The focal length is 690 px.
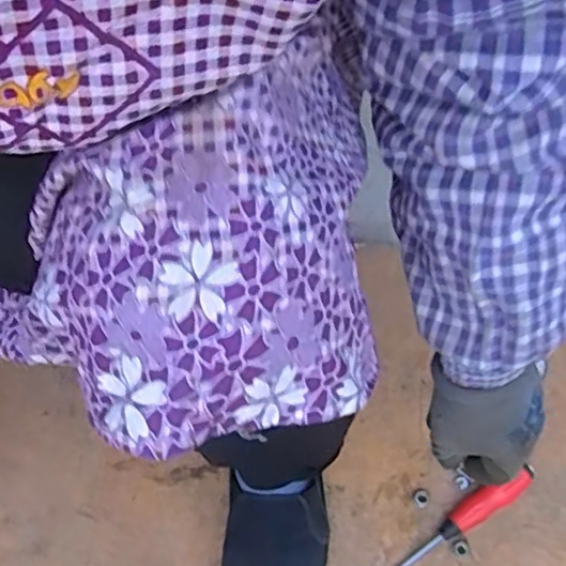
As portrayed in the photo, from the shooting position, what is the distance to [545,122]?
342mm

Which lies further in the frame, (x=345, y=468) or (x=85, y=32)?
(x=345, y=468)

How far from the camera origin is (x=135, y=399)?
0.265 meters

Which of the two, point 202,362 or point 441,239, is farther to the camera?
point 441,239

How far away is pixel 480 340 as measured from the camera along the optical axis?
1.377 feet

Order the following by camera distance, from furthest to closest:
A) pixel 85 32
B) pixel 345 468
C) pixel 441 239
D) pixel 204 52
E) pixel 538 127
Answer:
pixel 345 468
pixel 441 239
pixel 538 127
pixel 204 52
pixel 85 32

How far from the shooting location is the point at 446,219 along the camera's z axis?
38.9 cm

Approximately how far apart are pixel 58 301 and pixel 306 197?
0.358ft

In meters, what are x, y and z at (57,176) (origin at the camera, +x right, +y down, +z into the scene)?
(-0.088, -0.040, 0.272)

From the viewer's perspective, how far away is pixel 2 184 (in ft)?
1.129

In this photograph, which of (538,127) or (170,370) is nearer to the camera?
(170,370)

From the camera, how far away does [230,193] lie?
258 millimetres

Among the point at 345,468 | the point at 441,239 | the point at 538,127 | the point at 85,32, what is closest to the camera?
the point at 85,32

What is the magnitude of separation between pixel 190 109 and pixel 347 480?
0.528 m

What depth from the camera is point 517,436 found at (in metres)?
0.485

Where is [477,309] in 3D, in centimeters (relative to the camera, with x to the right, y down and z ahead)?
(11.5, 1.8, 41.1)

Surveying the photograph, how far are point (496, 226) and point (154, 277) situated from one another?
0.198 meters

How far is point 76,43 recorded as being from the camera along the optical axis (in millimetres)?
216

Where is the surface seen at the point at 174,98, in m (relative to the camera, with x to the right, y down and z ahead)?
(-0.038, -0.062, 0.246)

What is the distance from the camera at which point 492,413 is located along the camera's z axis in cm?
47.3

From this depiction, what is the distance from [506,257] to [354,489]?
1.296 ft

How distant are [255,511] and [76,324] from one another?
0.396 meters

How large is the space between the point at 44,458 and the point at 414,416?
15.81 inches
